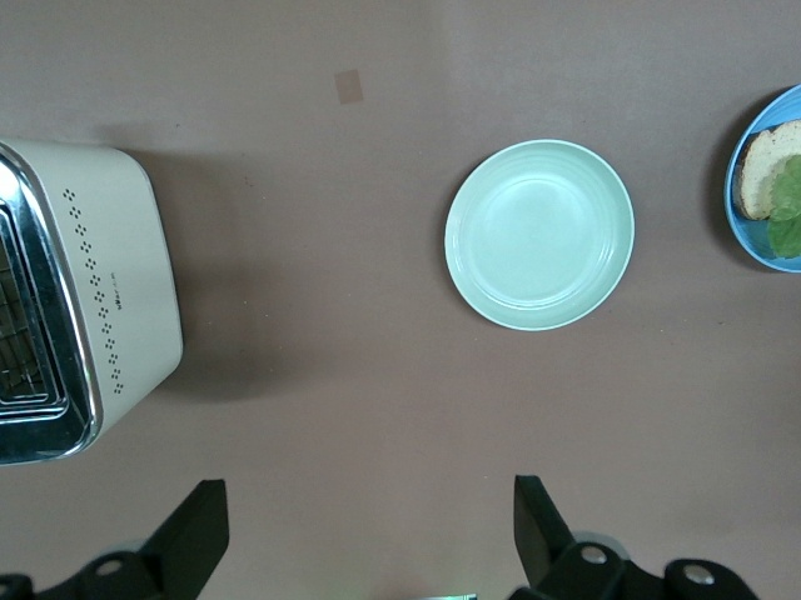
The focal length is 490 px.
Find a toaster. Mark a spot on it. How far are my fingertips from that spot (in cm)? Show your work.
Where the fingertips would meet: pixel (374, 488), depth ≈ 16.4 cm
Toaster: pixel (90, 321), depth ≈ 36.9 cm
Forward = object depth - fingertip depth = 36.9 - 16.4 = 20.5 cm
Right of the fingertips ≈ -23.0 cm
Down from the fingertips ≈ -5.0 cm
Distance = √(forward² + right² + down²) = √(20.5² + (-23.0)² + (-5.0)²) = 31.2 cm
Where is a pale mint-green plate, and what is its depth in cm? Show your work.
Location: (541, 219)
Opposite edges: (540, 140), (540, 329)
Span in the image = 329 - 140 = 189 px
True span ≈ 19.9 cm
Distance from the camera = focal length × true span / span in the image = 490 × 19.9 / 189 = 51.6 cm
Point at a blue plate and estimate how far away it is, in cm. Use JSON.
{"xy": [780, 109], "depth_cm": 49.0}
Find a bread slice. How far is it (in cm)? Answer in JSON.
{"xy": [766, 155], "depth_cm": 49.6}
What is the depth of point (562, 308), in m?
0.54
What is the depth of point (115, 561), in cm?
10.4
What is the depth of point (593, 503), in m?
0.62
